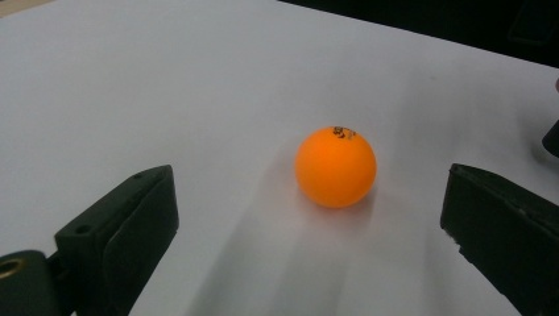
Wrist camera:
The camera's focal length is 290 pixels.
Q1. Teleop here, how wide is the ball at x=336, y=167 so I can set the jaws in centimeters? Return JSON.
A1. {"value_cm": 3.8}

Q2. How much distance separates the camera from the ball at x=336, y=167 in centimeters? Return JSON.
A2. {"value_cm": 12.6}

